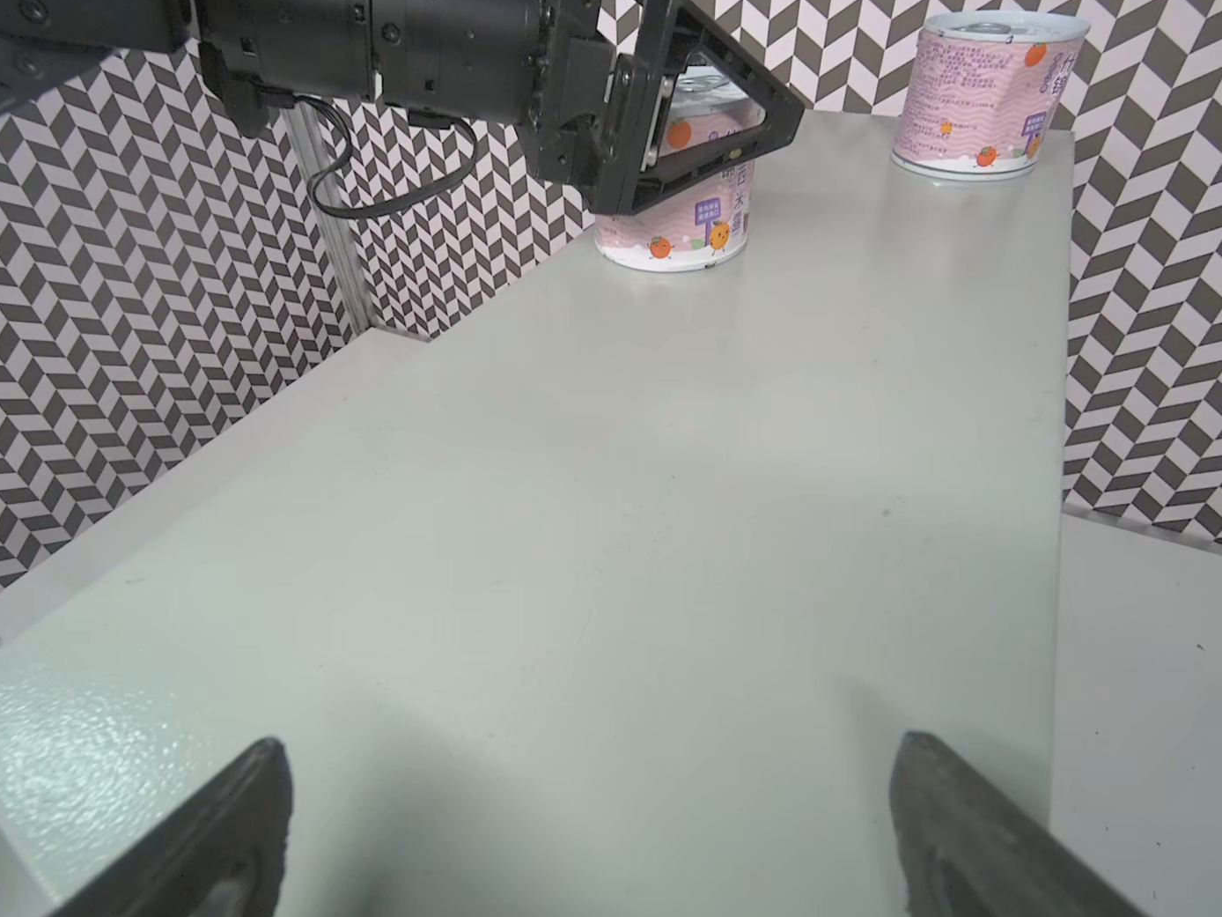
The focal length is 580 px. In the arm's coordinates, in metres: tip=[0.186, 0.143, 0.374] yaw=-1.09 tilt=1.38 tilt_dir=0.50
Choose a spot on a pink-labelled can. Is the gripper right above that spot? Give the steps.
Pink-labelled can: at (996, 61)
Going straight down, the gripper lands at: (586, 833)
Gap right in the image ≈ 0.202 m
Gap up in the image ≈ 0.273 m
Image right, in the arm's axes = (cos(yaw), sin(yaw)) = (cos(-1.09), sin(-1.09)) = (0.462, -0.887)
Image up, in the arm's axes = (-sin(yaw), cos(yaw)) = (0.887, 0.462)
Move = gap right · image right + gap up · image up = 0.202 · (0.462, -0.887) + 0.273 · (0.887, 0.462) = (0.335, -0.053) m
Target = tip + move = (0.186, 0.143) + (0.335, -0.053) = (0.521, 0.090) m
Length of the move = √(0.335² + (-0.053)²) = 0.339 m
Lined up (within 0.02 m)? 0.339 ≥ 0.02, so no
